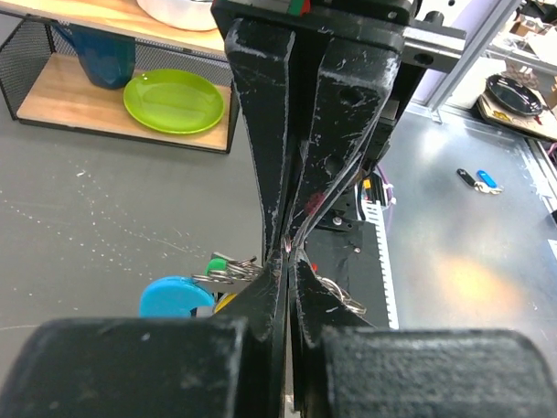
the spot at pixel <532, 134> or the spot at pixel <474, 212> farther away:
spot at pixel <532, 134>
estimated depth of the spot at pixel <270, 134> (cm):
13.4
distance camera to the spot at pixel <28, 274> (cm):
38.5
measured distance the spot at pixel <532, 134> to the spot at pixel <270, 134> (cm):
93.2
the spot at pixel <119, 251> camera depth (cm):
42.6
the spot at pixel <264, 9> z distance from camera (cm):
10.6
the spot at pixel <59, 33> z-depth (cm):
52.3
